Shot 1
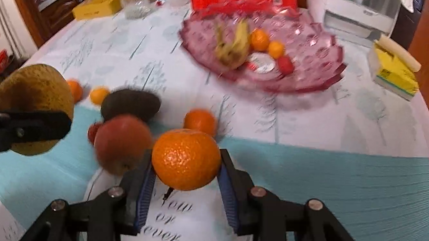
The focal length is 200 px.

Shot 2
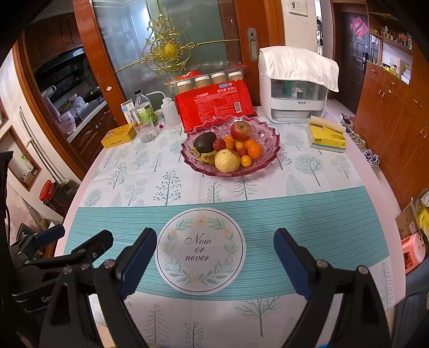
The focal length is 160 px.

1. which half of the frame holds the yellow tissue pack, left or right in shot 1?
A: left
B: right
A
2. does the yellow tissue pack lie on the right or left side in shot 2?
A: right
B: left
A
